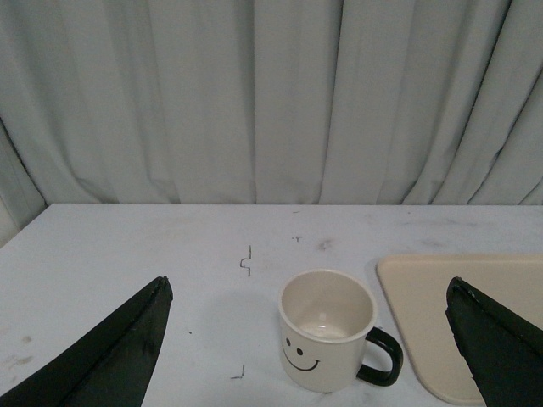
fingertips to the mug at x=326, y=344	right: 1.5 inches, then down: 6.9 inches, then forward: 4.5 inches
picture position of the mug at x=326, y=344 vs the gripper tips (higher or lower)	lower
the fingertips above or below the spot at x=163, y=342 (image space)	above
